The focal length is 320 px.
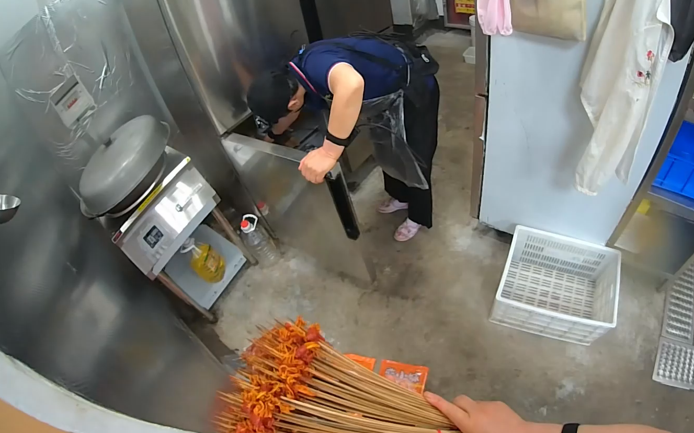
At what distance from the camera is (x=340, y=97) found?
79.2 centimetres

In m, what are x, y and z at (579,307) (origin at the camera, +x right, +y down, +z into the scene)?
(1.083, 0.471, 1.199)

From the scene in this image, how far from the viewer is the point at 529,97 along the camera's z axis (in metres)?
0.884

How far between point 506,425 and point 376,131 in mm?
1396

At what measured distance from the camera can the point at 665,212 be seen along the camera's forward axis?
0.948m

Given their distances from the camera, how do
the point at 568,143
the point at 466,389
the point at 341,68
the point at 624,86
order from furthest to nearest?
the point at 466,389 > the point at 568,143 > the point at 341,68 > the point at 624,86

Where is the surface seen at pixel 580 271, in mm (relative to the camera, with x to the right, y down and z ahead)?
(1115, 298, 1250)

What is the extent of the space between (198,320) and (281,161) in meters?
1.003

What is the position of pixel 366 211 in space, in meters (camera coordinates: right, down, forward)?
(0.107, -0.026, 1.764)

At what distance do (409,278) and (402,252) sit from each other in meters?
0.176

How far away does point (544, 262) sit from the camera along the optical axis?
1338 mm

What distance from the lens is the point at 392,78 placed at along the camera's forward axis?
1058mm

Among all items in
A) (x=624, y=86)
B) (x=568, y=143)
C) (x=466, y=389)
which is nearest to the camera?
(x=624, y=86)

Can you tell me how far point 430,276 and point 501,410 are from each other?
4.195 ft

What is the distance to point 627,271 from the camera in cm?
111.0

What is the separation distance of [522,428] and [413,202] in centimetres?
140.2

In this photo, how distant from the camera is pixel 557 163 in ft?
3.342

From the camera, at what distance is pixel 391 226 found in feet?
5.852

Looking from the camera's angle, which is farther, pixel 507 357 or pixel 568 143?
pixel 507 357

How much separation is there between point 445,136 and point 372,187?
424.5 centimetres

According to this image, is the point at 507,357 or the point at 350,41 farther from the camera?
the point at 507,357

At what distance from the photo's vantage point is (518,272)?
1412 mm

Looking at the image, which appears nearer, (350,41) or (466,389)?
(350,41)
